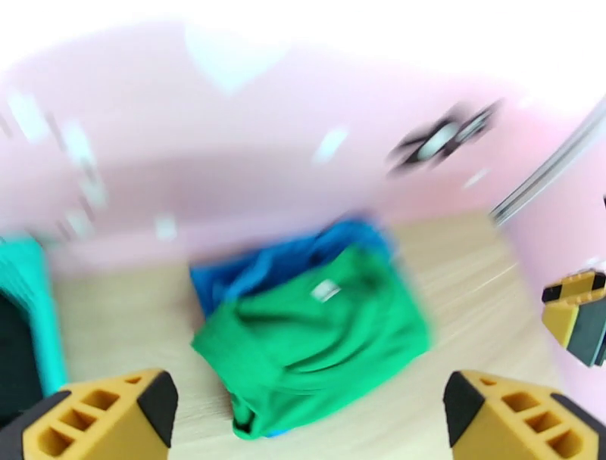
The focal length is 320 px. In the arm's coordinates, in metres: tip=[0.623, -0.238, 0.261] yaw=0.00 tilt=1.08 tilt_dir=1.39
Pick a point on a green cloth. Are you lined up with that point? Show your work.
Green cloth: at (295, 350)
Spot straight below the gripper: (236, 405)
Error right in the image ~ 0.051 m
Error up in the image ~ 0.056 m
Image right, in the arm's axes = (cos(yaw), sin(yaw)) = (cos(0.00), sin(0.00)) = (1.000, 0.000)
Image up, in the arm's axes = (-sin(yaw), cos(yaw)) = (0.000, 1.000)
Move = error right * image right + error up * image up = 0.051 * (1.000, 0.000) + 0.056 * (0.000, 1.000) = (0.051, 0.056) m
Target = tip + move = (0.623, -0.238) + (0.051, 0.056) = (0.674, -0.182) m
Length of the move = sqrt(0.051**2 + 0.056**2) = 0.076 m
Lined up (within 0.02 m)? 0.076 >= 0.02, so no
